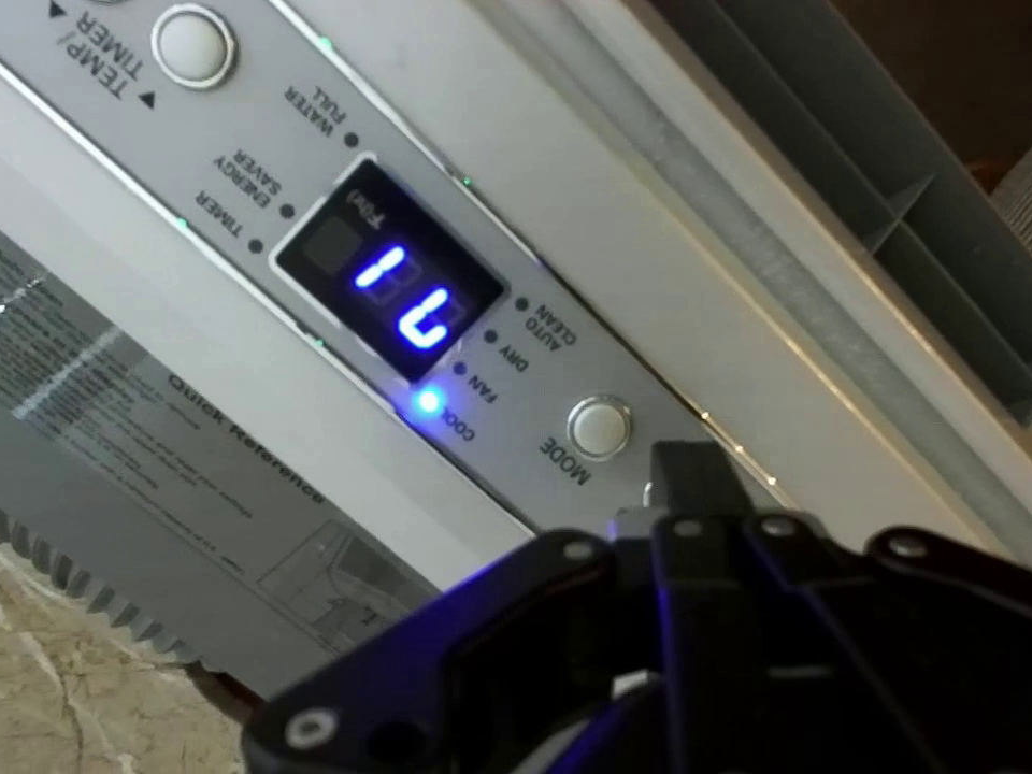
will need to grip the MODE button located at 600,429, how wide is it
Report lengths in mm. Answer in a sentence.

The width of the MODE button located at 600,429 is 15 millimeters.

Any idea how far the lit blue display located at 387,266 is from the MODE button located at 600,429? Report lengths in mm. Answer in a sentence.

The distance separating the lit blue display located at 387,266 and the MODE button located at 600,429 is roughly 59 millimeters.

